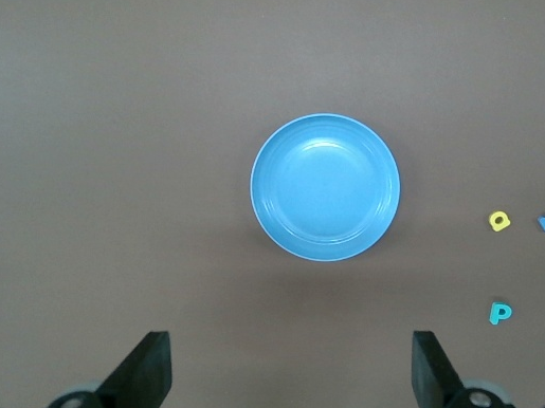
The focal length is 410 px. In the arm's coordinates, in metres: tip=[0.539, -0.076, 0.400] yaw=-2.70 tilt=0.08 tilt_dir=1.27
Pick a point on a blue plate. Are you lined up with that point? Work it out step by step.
Blue plate: at (326, 180)
Going straight down, the gripper lands at: (326, 188)
Gap right in the image ≈ 0.000 m
Gap up in the image ≈ 0.011 m
Image right, in the arm's axes = (cos(yaw), sin(yaw)) = (cos(-2.70), sin(-2.70)) = (-0.904, -0.427)
Image up, in the arm's axes = (-sin(yaw), cos(yaw)) = (0.427, -0.904)
Move = gap right × image right + gap up × image up = 0.000 × (-0.904, -0.427) + 0.011 × (0.427, -0.904) = (0.005, -0.010) m
New position = tip + move = (0.539, -0.076) + (0.005, -0.010) = (0.544, -0.086) m
Length of the move = √(0.005² + (-0.010)²) = 0.011 m
Lined up (within 0.02 m)? 0.011 < 0.02, so yes
